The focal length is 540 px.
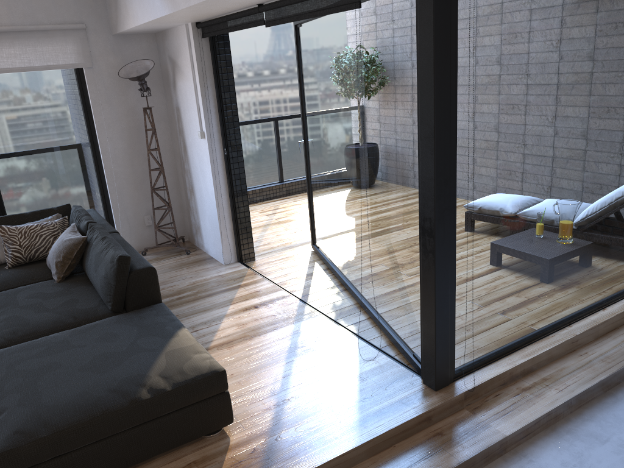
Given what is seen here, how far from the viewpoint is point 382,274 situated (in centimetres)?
343

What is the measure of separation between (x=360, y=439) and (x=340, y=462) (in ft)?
0.48

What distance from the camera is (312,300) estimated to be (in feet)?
13.5

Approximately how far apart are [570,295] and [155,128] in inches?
155

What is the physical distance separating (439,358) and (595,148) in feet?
5.12

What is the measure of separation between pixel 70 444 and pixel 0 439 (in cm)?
26

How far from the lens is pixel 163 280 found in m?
4.66

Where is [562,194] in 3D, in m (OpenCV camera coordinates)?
(1.43, -0.27, 3.08)

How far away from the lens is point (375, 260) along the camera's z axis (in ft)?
11.5

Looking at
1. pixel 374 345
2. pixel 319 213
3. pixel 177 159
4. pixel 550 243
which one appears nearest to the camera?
pixel 550 243

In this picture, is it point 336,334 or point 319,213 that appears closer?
point 336,334

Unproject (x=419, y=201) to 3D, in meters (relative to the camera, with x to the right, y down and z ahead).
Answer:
(0.53, -0.20, 2.64)

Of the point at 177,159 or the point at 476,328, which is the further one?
the point at 177,159

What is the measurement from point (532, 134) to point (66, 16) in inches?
157

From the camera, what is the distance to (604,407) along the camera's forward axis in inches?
115

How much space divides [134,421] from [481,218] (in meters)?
1.92

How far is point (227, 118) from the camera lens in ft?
15.1

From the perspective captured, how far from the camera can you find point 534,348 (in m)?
3.16

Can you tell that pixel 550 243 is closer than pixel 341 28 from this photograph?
Yes

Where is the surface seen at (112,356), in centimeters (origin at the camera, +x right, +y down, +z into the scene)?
(-99, 57, 268)

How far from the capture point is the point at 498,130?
2.68 metres

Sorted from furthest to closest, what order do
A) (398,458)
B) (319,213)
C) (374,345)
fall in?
(319,213)
(374,345)
(398,458)

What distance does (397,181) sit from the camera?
296cm
